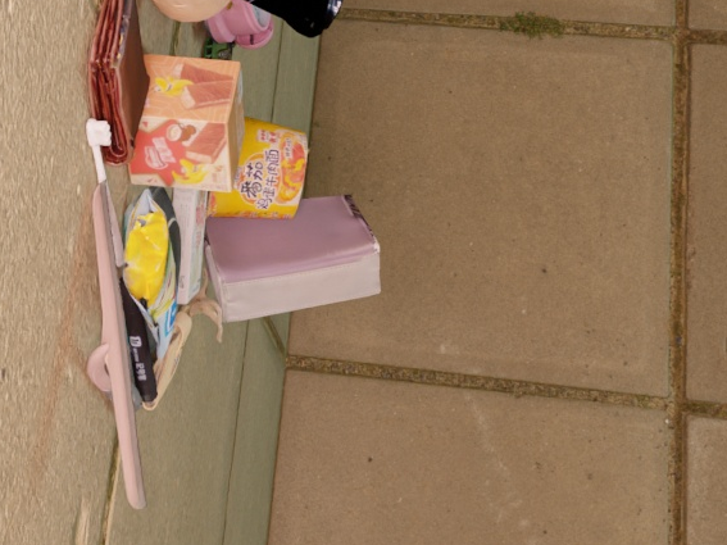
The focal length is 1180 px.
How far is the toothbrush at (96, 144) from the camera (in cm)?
95.5
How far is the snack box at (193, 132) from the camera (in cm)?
104.0
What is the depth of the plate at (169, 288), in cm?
117.3
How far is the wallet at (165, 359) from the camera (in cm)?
123.8
